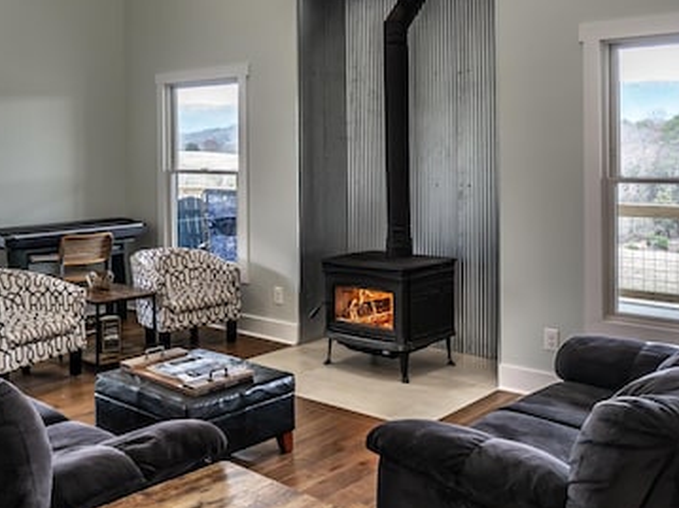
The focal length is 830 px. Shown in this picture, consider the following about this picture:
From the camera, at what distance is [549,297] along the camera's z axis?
5.08 metres

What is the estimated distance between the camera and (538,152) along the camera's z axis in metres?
5.07

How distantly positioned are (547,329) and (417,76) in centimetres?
216

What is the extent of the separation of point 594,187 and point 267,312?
278cm

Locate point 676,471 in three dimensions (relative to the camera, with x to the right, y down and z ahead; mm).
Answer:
(803, 524, 2079)

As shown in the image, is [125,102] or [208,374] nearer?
[208,374]

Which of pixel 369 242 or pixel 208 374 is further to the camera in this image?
pixel 369 242

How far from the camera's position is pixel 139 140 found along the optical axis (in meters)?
7.53

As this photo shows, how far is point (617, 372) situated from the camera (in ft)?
12.1

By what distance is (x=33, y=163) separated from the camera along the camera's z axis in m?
6.92

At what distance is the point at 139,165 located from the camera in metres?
7.55

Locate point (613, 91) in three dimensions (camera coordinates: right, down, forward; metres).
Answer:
(1.52, -0.91, 4.85)

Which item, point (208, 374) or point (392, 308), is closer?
point (208, 374)

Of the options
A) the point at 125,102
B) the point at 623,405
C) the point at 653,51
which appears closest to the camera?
the point at 623,405

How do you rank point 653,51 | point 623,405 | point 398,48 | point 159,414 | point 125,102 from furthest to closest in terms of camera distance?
point 125,102 > point 398,48 > point 653,51 > point 159,414 > point 623,405

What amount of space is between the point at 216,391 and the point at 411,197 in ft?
9.68

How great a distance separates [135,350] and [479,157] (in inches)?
113

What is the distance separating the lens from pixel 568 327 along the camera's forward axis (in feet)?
16.5

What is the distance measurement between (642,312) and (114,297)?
3.39m

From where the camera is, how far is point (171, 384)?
3770 millimetres

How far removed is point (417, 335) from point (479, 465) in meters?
3.08

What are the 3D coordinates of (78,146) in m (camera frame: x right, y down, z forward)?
(-2.35, -0.97, 7.26)

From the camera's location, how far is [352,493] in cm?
364
